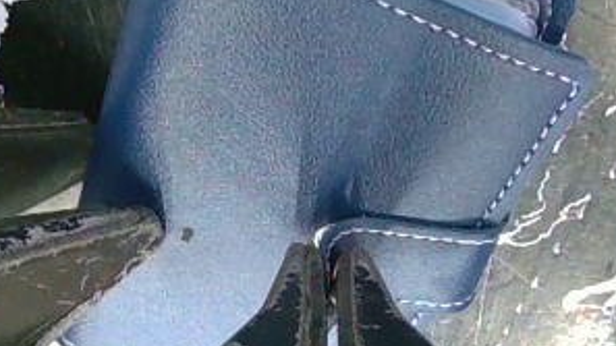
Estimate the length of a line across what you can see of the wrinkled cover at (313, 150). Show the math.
Actual size ~ 7.6 cm
Edge pixels: (105, 103), (518, 198)
Apparent size = sqrt((518 - 105)**2 + (198 - 103)**2) = 424 px
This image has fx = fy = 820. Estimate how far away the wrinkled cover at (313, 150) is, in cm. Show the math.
Depth = focal length * actual size / apparent size = 820 * 7.6 / 424 = 14.7 cm
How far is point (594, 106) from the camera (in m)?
0.15
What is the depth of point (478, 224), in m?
0.15
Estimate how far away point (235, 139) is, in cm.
14.2
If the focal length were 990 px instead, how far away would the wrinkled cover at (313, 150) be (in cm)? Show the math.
Depth = focal length * actual size / apparent size = 990 * 7.6 / 424 = 17.7 cm
